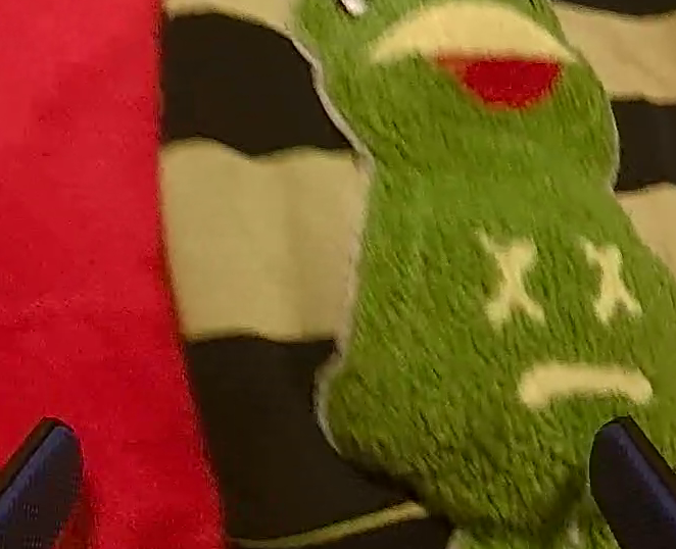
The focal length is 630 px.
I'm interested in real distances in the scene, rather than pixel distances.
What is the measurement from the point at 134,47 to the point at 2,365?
0.09 m

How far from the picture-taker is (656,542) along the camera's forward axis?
0.276ft

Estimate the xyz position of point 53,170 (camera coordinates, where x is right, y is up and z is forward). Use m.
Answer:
(-0.067, 0.024, 0.136)

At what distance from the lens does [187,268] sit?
12.9 centimetres

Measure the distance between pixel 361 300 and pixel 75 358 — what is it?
0.205 ft

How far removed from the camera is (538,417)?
4.87 inches

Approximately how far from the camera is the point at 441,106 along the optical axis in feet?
0.50

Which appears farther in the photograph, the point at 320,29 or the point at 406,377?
the point at 320,29

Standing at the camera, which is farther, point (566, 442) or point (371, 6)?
point (371, 6)

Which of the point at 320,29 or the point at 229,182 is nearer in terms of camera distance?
the point at 229,182

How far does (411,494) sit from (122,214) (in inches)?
3.52

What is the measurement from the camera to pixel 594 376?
5.11 inches

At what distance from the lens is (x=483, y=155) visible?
15.7 centimetres

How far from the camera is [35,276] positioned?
12.8cm

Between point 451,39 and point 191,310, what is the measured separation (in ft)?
0.32

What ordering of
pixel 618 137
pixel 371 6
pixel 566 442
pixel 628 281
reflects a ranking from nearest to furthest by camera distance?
pixel 566 442
pixel 628 281
pixel 371 6
pixel 618 137

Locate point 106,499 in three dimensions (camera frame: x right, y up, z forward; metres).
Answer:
(-0.048, -0.047, 0.120)

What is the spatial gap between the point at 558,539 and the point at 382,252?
7.7 centimetres

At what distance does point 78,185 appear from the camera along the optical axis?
0.448 feet

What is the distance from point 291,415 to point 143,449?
32 mm

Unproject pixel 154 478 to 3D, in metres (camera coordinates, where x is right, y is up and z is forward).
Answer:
(-0.038, -0.043, 0.123)

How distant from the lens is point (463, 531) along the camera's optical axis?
129mm

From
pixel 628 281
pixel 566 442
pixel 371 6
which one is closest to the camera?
pixel 566 442
